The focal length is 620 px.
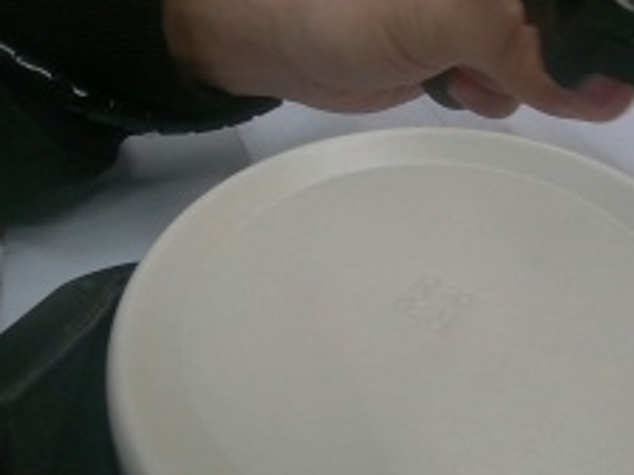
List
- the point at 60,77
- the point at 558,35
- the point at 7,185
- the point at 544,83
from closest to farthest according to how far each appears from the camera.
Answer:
1. the point at 558,35
2. the point at 544,83
3. the point at 60,77
4. the point at 7,185

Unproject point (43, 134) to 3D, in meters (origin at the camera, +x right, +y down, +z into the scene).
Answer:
(-0.098, -0.037, 0.231)

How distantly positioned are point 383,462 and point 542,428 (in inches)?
0.66

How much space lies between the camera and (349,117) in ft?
1.005

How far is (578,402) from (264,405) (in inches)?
1.31

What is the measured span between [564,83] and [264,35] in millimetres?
105

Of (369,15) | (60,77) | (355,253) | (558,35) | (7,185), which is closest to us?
(355,253)

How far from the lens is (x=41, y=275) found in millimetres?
248

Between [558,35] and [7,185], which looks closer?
[558,35]

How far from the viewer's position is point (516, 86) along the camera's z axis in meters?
0.146

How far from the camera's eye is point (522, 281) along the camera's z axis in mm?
76

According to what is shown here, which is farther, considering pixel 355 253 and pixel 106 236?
pixel 106 236

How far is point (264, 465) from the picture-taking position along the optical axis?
0.197 ft

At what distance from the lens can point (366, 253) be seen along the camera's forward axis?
0.081 m

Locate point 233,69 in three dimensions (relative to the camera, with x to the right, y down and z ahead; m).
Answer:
(-0.027, -0.055, 0.206)

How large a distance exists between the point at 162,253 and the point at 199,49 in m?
0.141

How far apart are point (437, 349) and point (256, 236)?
0.097ft

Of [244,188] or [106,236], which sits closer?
[244,188]

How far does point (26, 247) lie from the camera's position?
261 millimetres

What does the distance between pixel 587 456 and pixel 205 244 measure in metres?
0.053

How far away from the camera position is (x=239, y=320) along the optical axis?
0.074m

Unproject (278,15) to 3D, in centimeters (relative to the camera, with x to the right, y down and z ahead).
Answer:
(-1.1, -6.6, 18.6)

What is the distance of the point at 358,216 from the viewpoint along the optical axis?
3.38 inches
